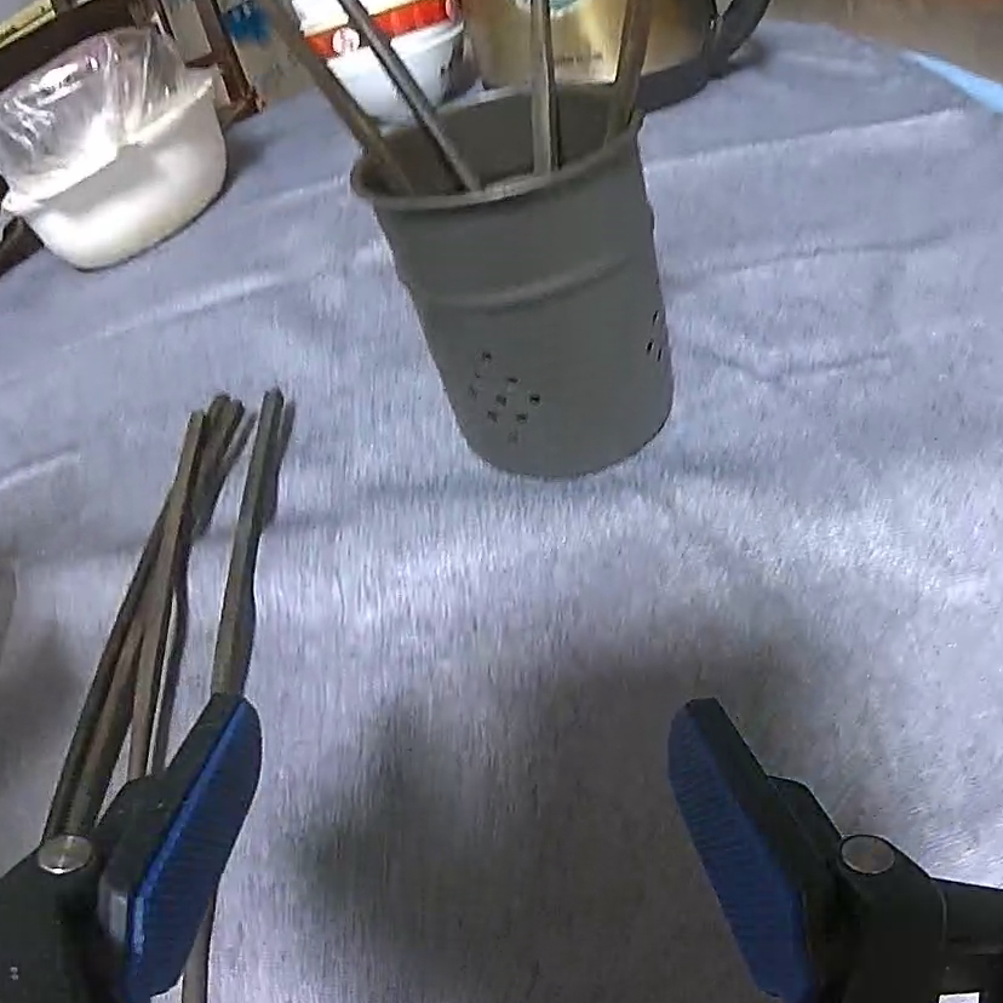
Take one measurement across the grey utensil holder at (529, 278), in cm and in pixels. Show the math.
Real size ≈ 6.7 cm
Edges: (414, 304), (657, 266)
Size in the image = √((657 − 414)² + (304 − 266)²) = 246 px
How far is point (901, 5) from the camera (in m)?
2.172
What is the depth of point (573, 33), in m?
0.364
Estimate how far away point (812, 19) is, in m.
2.144
